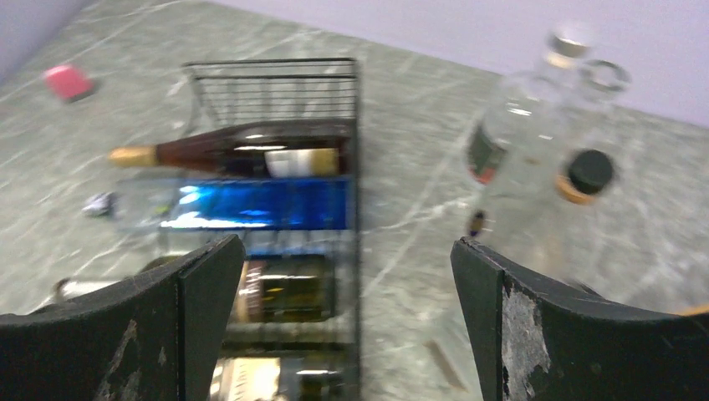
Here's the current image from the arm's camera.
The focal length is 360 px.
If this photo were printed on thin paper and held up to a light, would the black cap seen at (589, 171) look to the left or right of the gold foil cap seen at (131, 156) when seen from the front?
right
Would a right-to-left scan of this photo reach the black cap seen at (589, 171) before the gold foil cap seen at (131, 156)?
yes
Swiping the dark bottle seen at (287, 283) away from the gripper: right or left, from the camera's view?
left
